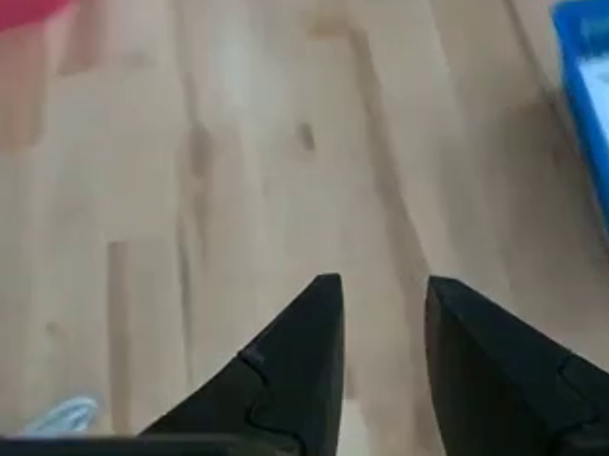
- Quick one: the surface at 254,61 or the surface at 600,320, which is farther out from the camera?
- the surface at 254,61
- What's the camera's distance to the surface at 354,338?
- 336 millimeters
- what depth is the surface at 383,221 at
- 355 millimeters
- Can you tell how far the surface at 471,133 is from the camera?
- 364 millimeters
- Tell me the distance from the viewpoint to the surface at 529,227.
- 339 millimeters
